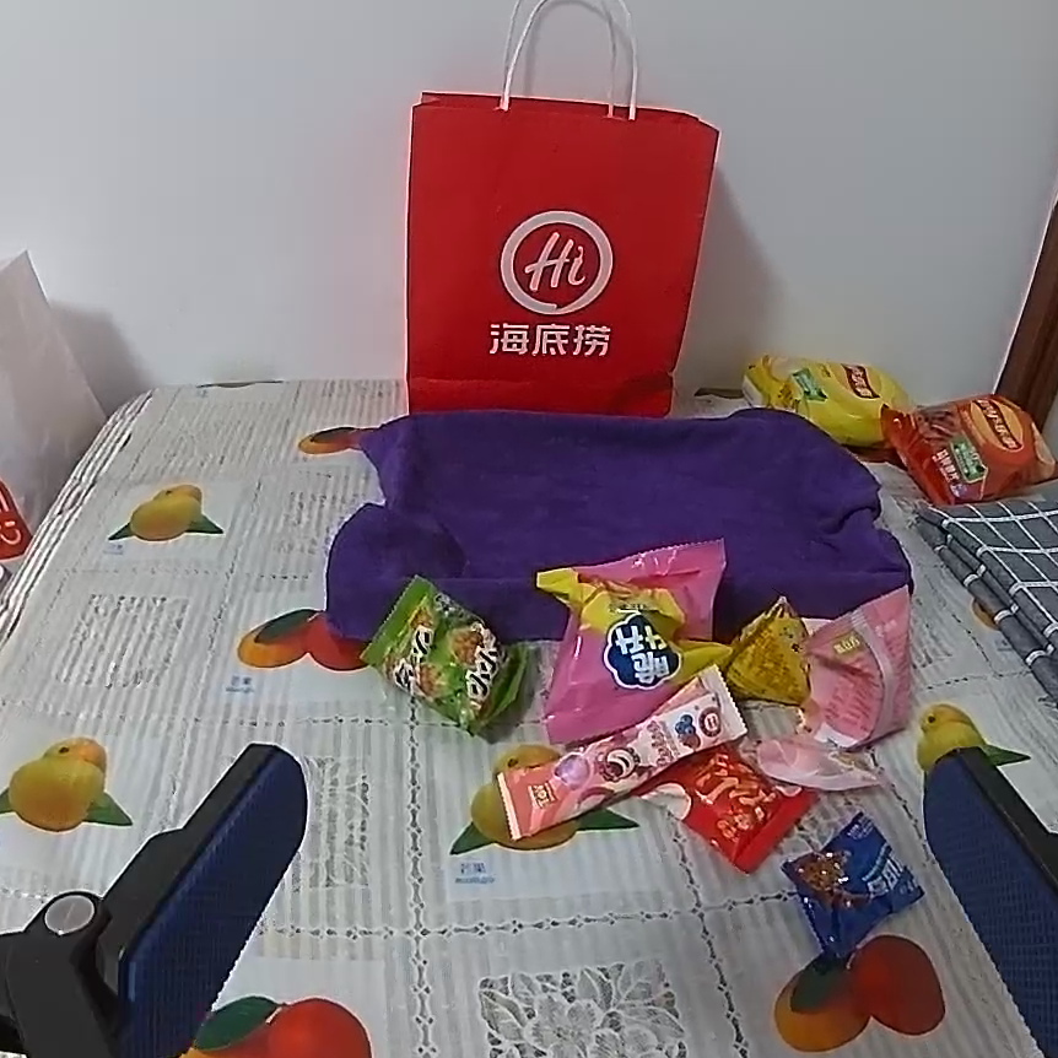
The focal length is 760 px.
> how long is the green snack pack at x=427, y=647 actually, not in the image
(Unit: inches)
Approximately 3.1 in.
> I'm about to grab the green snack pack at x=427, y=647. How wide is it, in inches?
Around 2.0 in, I'd say.
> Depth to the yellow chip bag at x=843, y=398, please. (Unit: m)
The camera is 0.684 m from the yellow chip bag at x=843, y=398.
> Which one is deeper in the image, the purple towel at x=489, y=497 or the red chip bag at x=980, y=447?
My answer is the red chip bag.
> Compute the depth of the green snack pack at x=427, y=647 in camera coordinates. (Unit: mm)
Somewhere near 363 mm.
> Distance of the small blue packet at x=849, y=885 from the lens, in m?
I'd say 0.303 m.
